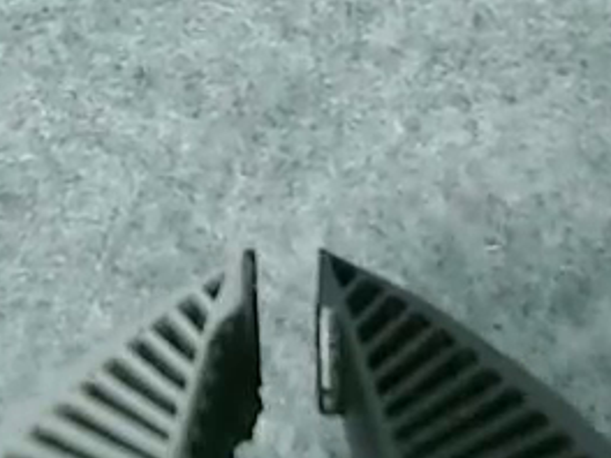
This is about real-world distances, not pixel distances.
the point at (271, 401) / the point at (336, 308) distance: 5 centimetres
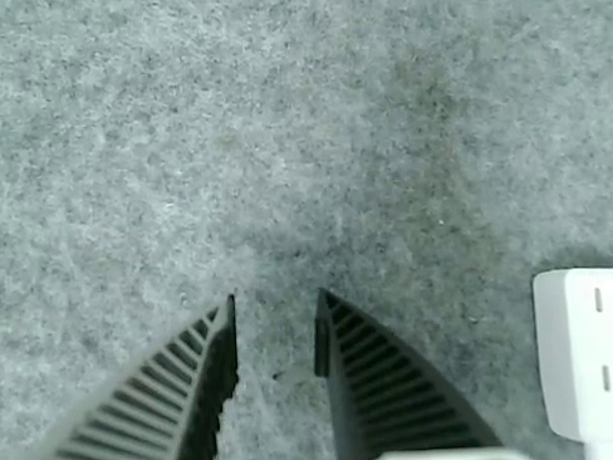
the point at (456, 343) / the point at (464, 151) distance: 5 centimetres
